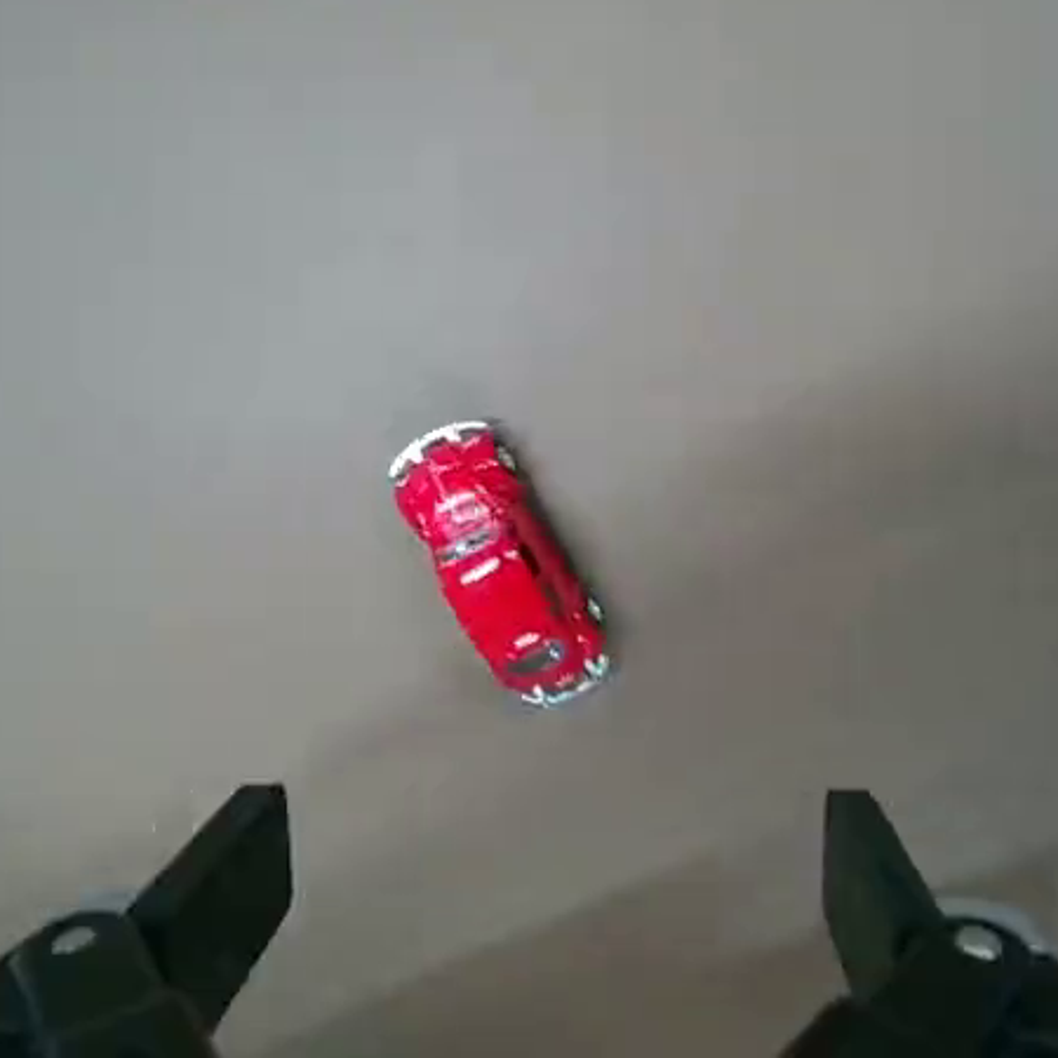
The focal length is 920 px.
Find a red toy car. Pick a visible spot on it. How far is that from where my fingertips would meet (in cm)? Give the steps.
Where the fingertips would meet: pixel (562, 802), depth ≈ 15.6 cm
Red toy car: pixel (509, 586), depth ≈ 33.8 cm
Ahead = object depth - fingertip depth = 33.8 - 15.6 = 18.2 cm
Right of the fingertips ≈ -2.9 cm
Down from the fingertips ≈ -2.1 cm
Straight-line distance = sqrt(ahead^2 + right^2 + down^2) = sqrt(18.2^2 + (-2.9)^2 + (-2.1)^2) = 18.5 cm
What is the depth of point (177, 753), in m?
0.396
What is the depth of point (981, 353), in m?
0.340
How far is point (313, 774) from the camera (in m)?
0.393
